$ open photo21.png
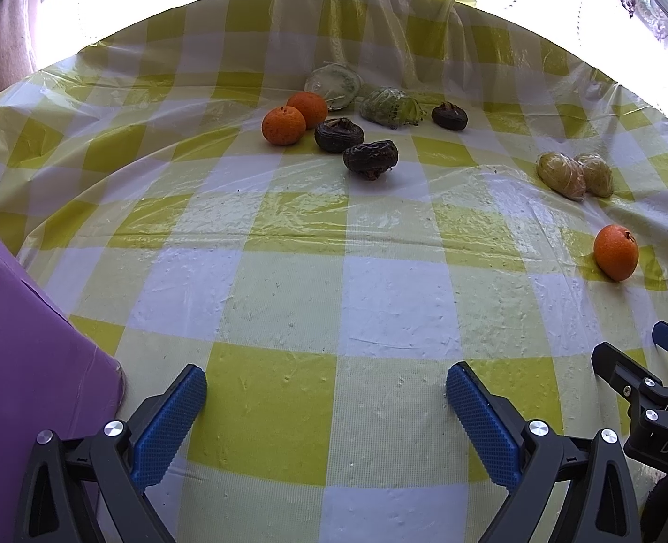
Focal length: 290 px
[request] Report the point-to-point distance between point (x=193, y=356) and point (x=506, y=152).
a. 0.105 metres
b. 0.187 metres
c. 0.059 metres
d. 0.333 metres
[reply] d
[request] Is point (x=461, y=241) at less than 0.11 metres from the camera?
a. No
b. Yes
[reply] a
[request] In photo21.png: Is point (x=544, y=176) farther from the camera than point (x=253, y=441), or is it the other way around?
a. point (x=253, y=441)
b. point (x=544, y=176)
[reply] b
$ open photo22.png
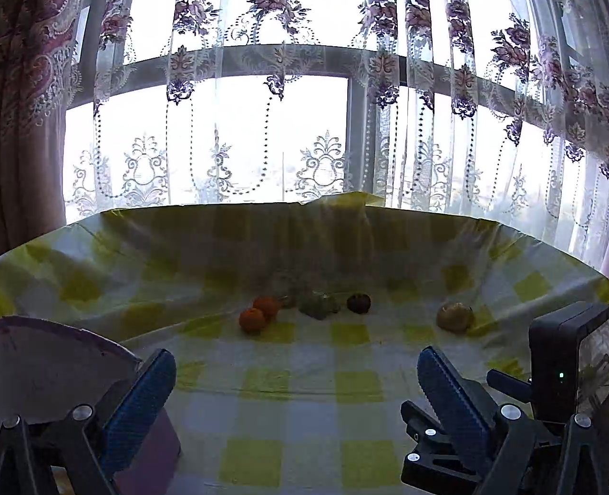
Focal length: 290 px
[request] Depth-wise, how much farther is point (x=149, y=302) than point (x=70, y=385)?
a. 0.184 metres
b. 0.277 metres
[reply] a
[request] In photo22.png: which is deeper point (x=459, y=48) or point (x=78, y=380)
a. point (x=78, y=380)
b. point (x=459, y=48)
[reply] b
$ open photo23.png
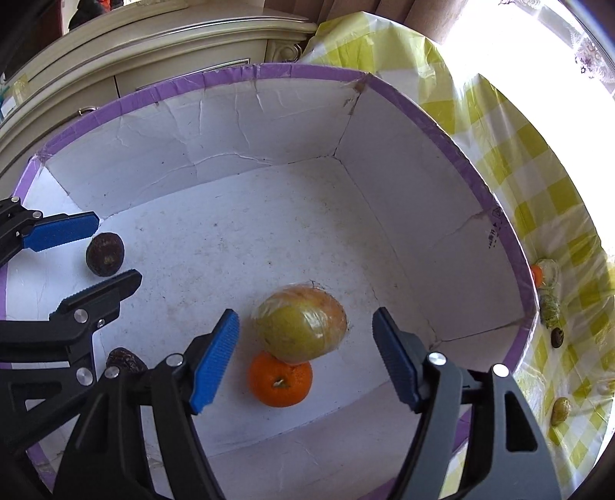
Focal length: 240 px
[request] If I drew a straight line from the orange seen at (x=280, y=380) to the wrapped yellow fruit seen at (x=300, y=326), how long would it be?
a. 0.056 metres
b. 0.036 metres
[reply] b
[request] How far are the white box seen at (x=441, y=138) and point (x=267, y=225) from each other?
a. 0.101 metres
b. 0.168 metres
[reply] b
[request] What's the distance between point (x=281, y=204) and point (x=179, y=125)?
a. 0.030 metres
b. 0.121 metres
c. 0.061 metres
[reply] b
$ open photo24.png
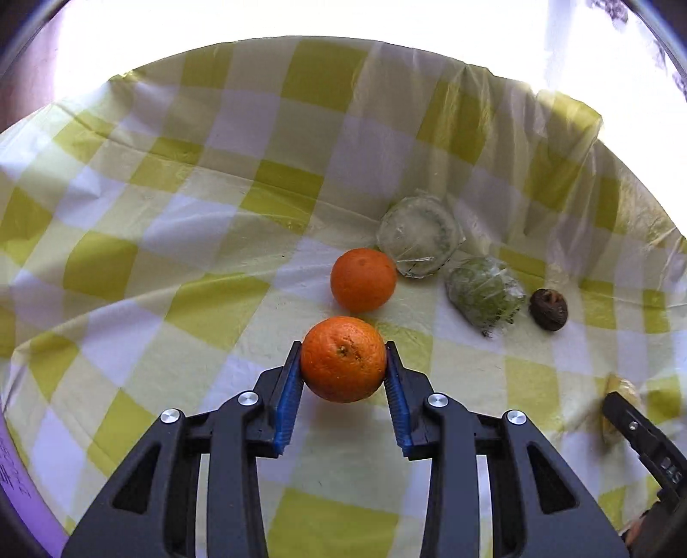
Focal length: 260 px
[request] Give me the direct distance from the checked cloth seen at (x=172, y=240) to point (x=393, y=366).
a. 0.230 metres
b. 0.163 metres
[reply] b
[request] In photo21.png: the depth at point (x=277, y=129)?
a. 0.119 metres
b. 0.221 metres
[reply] b
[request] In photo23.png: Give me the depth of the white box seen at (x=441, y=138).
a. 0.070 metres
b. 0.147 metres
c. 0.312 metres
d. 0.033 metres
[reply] b
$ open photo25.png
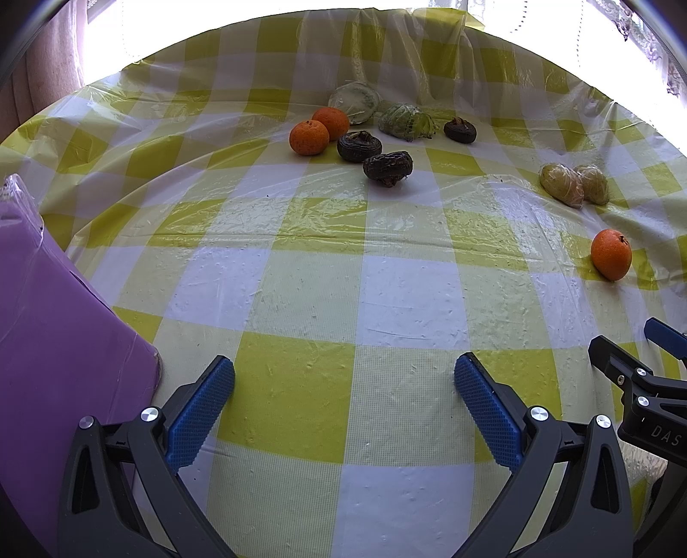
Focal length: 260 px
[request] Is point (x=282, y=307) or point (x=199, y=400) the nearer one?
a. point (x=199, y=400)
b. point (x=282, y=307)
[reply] a
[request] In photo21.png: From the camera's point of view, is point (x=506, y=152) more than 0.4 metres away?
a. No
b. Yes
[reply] a
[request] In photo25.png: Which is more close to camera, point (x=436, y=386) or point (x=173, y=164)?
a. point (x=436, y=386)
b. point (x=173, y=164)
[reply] a
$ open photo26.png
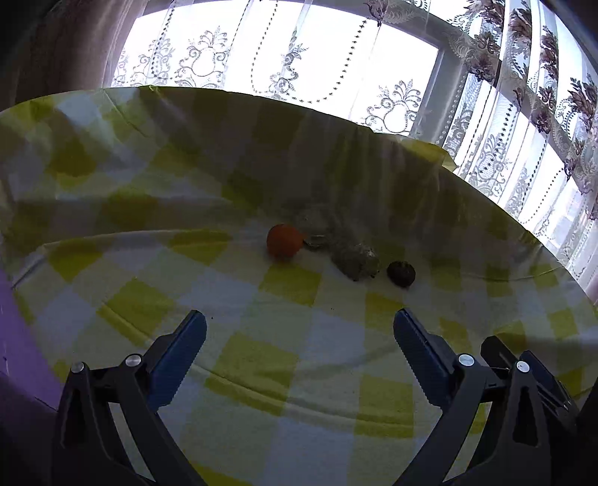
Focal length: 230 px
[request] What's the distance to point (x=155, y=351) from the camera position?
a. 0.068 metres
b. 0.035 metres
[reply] a
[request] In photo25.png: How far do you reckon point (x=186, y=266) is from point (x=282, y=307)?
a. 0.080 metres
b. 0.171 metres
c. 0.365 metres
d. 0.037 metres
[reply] a
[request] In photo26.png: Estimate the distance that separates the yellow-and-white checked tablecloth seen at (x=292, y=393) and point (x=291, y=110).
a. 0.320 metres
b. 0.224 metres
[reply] a
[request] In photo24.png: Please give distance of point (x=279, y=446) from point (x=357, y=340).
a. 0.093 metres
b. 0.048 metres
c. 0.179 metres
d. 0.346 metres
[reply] b
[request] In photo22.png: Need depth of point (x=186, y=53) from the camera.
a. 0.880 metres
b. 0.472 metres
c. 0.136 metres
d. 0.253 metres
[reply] b
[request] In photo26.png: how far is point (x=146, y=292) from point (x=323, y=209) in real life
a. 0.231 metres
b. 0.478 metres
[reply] a
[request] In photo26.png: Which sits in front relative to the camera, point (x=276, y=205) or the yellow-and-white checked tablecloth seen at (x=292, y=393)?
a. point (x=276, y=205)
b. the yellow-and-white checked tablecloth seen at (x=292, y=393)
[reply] b
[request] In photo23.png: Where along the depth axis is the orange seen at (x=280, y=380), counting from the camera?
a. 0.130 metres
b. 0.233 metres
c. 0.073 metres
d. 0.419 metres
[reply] a
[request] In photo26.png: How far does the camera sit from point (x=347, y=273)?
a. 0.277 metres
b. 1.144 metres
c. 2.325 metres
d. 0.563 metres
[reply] a
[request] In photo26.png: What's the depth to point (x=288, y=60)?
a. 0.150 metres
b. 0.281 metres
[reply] b
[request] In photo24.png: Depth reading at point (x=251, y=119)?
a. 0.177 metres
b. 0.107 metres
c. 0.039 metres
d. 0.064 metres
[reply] a
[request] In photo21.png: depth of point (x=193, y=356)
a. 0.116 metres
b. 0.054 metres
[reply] a
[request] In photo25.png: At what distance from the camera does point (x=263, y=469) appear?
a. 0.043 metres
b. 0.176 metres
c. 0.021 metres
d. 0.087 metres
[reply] d
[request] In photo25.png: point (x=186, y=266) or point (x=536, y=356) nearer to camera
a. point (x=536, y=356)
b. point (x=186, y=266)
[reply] a
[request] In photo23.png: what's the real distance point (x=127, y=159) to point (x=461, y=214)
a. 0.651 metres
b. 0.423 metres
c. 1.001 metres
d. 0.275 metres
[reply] d
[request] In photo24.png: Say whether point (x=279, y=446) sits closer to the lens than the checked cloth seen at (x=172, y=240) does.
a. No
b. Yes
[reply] b
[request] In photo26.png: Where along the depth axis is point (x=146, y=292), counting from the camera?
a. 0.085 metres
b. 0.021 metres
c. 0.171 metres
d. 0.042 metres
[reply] c
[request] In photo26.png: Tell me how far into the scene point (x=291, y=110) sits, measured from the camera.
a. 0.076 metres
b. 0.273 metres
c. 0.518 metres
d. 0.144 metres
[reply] b
